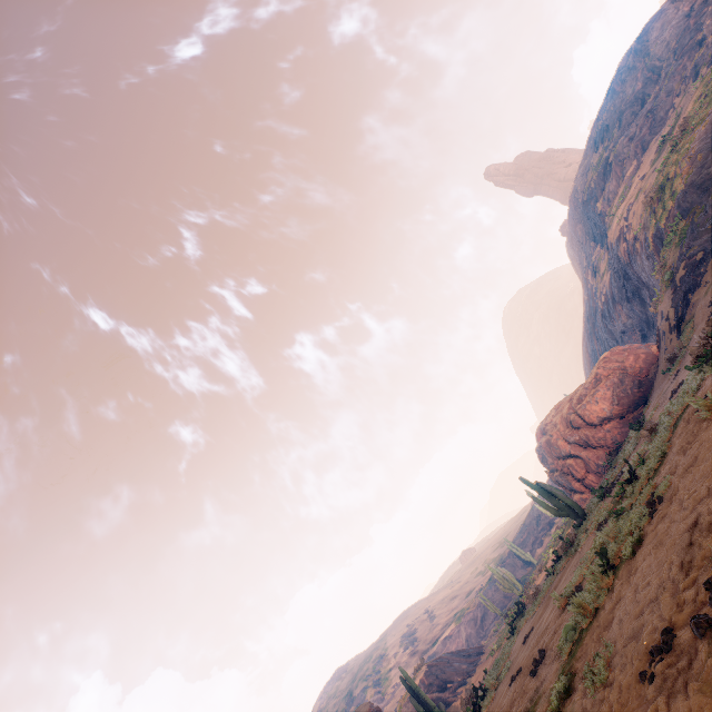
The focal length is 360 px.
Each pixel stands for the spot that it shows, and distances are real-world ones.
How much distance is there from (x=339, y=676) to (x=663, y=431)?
90.0m

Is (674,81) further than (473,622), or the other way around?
(473,622)

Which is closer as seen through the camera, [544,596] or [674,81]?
[544,596]

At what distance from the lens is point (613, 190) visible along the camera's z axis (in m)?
47.1

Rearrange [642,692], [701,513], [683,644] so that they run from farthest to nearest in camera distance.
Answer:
[701,513], [642,692], [683,644]

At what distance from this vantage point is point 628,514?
7547 millimetres

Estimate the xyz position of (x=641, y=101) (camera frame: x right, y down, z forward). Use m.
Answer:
(37.17, -33.11, 46.38)

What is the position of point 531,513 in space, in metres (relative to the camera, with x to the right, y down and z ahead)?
(30.56, 27.46, 62.09)

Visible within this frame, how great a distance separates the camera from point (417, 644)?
193ft

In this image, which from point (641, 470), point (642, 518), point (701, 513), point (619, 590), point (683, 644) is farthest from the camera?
point (641, 470)

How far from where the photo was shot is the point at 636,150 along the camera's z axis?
42000 mm

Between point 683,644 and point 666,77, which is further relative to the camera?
point 666,77

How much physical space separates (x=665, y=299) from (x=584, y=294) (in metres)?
56.9

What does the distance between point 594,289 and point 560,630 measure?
59.1 metres

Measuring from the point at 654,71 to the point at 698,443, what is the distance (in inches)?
2458

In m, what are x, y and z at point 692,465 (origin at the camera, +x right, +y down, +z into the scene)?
(5.33, 1.74, 5.64)

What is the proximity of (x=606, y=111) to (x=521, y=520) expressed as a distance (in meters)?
77.1

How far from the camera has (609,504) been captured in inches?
442

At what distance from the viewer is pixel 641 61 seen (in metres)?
48.8

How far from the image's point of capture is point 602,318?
1897 inches

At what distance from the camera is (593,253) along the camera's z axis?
193ft

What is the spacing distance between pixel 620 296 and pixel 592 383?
943 inches

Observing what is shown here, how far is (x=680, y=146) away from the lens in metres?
23.8
